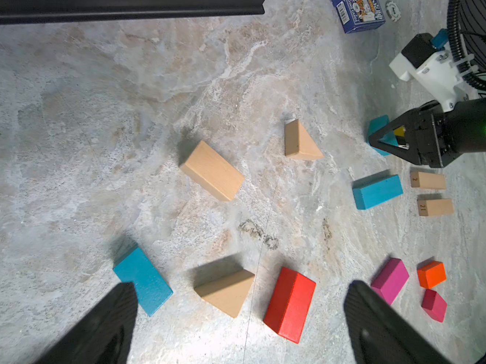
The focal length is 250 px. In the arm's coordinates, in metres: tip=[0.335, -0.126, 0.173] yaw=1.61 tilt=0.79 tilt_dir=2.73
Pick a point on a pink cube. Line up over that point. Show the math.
Pink cube: pixel (388, 284)
Going straight down, the gripper lands at: (172, 243)
Offset right in the image ≈ 0.290 m
Offset up in the image ≈ -0.061 m
Image right, in the arm's axes = (cos(yaw), sin(yaw)) = (cos(1.61), sin(1.61)) = (-0.039, 0.999)
Image up, in the arm's axes = (-sin(yaw), cos(yaw)) = (-0.999, -0.039)
Move = offset right · image right + offset up · image up = 0.290 · (-0.039, 0.999) + (-0.061) · (-0.999, -0.039) = (0.050, 0.292) m
Goal = tip + move = (0.335, -0.126) + (0.050, 0.292) = (0.385, 0.166) m
Length of the move = √(0.050² + 0.292²) = 0.296 m
Lined up to begin with (within 0.02 m)? 0.296 ≥ 0.02, so no
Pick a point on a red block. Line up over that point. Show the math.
Red block: pixel (288, 309)
Going straight down, the gripper lands at: (172, 243)
Offset right in the image ≈ 0.117 m
Offset up in the image ≈ -0.062 m
Image right, in the arm's axes = (cos(yaw), sin(yaw)) = (cos(1.61), sin(1.61)) = (-0.039, 0.999)
Image up, in the arm's axes = (-sin(yaw), cos(yaw)) = (-0.999, -0.039)
Move = offset right · image right + offset up · image up = 0.117 · (-0.039, 0.999) + (-0.062) · (-0.999, -0.039) = (0.057, 0.119) m
Goal = tip + move = (0.335, -0.126) + (0.057, 0.119) = (0.392, -0.007) m
Length of the move = √(0.057² + 0.119²) = 0.132 m
Lined up to begin with (within 0.02 m)? 0.132 ≥ 0.02, so no
